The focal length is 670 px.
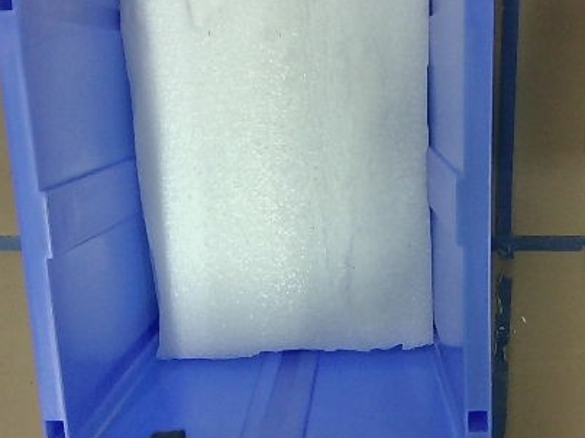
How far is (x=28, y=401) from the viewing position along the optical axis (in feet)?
1.541

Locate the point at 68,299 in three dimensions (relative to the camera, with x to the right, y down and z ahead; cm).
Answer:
(-10.4, 3.8, 32.0)

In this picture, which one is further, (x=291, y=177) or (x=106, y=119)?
(x=291, y=177)

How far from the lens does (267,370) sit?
0.397 metres

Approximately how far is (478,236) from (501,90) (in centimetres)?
15.3

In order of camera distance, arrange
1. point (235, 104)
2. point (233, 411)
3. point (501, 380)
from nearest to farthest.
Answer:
point (233, 411)
point (235, 104)
point (501, 380)

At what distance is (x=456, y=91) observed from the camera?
28.6cm

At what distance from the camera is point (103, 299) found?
0.355 meters

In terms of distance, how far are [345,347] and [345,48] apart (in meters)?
0.177

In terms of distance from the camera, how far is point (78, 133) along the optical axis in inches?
13.16

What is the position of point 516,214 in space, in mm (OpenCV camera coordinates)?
(140, -3, 413)

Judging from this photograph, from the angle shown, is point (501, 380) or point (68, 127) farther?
point (501, 380)

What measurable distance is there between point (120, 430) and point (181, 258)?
10.3 cm

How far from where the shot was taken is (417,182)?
38.4cm

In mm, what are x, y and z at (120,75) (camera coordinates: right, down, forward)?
(-96, -81, 384)

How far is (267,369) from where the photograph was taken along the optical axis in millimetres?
399

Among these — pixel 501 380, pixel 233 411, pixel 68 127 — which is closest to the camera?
pixel 68 127

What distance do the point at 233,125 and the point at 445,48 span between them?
0.131 metres

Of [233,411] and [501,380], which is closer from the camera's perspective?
[233,411]

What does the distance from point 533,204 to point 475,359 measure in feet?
0.506

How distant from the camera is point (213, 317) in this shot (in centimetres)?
40.9

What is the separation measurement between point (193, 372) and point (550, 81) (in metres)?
0.275

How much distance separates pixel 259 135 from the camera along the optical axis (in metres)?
0.387
